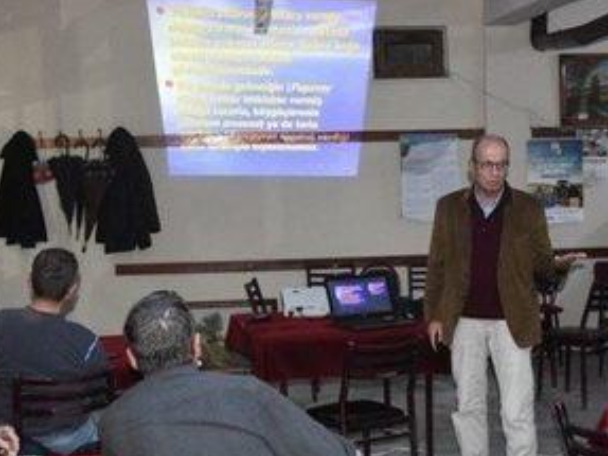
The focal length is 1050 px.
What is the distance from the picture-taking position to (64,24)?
8576mm

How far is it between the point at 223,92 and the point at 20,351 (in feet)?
15.8

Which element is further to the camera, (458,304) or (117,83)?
(117,83)

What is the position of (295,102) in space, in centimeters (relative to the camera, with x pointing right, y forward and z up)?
(-7, 854, 100)

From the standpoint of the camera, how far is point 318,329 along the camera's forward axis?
5.54 meters

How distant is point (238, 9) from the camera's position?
8.41 metres

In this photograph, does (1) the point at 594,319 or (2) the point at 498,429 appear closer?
(2) the point at 498,429

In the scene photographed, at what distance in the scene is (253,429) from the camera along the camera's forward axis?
234 cm

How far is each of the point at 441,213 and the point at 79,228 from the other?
442 centimetres

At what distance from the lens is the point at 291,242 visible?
8780 mm

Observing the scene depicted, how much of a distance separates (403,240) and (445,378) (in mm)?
1495

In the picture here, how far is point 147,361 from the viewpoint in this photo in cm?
245

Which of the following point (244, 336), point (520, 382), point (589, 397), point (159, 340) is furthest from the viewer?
point (589, 397)

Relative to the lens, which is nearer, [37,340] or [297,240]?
[37,340]

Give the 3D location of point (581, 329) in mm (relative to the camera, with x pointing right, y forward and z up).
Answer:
(1982, 7429, -726)

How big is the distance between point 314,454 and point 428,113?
671cm

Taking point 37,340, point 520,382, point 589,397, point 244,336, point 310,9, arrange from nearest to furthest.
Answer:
point 37,340, point 520,382, point 244,336, point 589,397, point 310,9

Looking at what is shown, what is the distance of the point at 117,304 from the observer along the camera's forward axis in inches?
339

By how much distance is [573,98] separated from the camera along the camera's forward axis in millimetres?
9017

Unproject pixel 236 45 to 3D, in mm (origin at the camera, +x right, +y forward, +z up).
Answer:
(-526, 8350, 1412)

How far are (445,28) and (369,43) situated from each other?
67 cm

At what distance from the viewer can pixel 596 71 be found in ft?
29.7

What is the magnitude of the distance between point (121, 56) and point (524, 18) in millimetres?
3244
